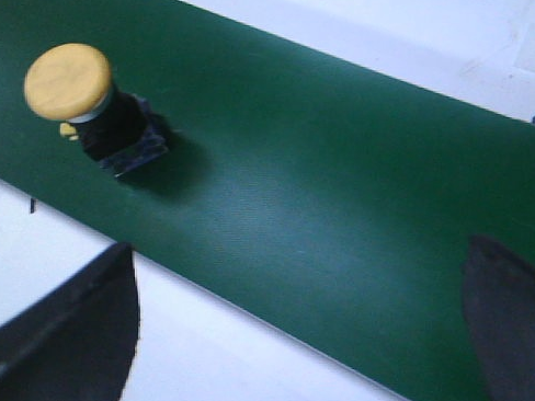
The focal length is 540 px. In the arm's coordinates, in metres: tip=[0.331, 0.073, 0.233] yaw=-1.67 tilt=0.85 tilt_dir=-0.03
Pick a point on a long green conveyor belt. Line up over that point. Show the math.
Long green conveyor belt: pixel (321, 190)
Where the gripper would land: (342, 356)
Error right in the picture ≈ -0.006 m
Error up in the picture ≈ 0.079 m
Picture right, in the arm's axes = (cos(yaw), sin(yaw)) = (cos(-1.67), sin(-1.67)) = (-0.099, -0.995)
Picture up, in the arm's axes = (-sin(yaw), cos(yaw)) = (0.995, -0.099)
Move = error right × picture right + error up × picture up = -0.006 × (-0.099, -0.995) + 0.079 × (0.995, -0.099) = (0.079, -0.002) m
Target = tip + move = (0.331, 0.073) + (0.079, -0.002) = (0.410, 0.071) m
Distance to move = √(0.079² + (-0.002)²) = 0.079 m
Lined up before the move (within 0.02 m)? 0.079 ≥ 0.02, so no
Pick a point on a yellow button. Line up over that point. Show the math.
Yellow button: pixel (68, 80)
Where the gripper would land: (342, 356)
Error right in the picture ≈ -0.111 m
Error up in the picture ≈ 0.109 m
Picture right, in the arm's axes = (cos(yaw), sin(yaw)) = (cos(-1.67), sin(-1.67)) = (-0.099, -0.995)
Picture up, in the arm's axes = (-sin(yaw), cos(yaw)) = (0.995, -0.099)
Move = error right × picture right + error up × picture up = -0.111 × (-0.099, -0.995) + 0.109 × (0.995, -0.099) = (0.119, 0.100) m
Target = tip + move = (0.331, 0.073) + (0.119, 0.100) = (0.450, 0.173) m
Distance to move = √(0.119² + 0.100²) = 0.155 m
Lined up before the move (within 0.02 m)? 0.155 ≥ 0.02, so no
